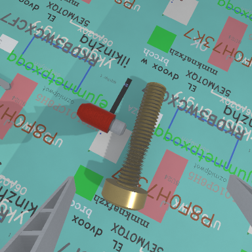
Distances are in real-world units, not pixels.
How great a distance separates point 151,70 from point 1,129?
0.164 meters

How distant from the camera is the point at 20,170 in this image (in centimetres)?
16.8

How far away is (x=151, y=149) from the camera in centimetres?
17.4

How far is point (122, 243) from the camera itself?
16.0cm

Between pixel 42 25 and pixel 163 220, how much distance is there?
23.7 centimetres

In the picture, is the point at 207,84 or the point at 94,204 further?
the point at 207,84

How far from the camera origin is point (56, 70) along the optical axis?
0.184 metres

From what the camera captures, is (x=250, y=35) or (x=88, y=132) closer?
(x=88, y=132)

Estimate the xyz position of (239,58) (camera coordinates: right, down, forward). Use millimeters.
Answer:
(127, -75, 191)

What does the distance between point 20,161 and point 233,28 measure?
0.270 m

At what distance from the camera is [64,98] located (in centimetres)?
18.0

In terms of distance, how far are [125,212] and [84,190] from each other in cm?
4.4

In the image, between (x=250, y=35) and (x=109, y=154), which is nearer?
(x=109, y=154)

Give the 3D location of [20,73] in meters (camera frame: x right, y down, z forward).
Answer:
(-0.109, -0.055, 0.183)

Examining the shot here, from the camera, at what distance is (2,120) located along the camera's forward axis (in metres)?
0.175

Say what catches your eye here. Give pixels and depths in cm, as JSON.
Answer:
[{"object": "plug", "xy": [100, 118], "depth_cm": 15.7}, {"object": "bolt", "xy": [140, 138], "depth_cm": 14.7}]

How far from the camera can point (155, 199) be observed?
0.166m

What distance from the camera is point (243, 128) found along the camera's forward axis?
0.179 metres
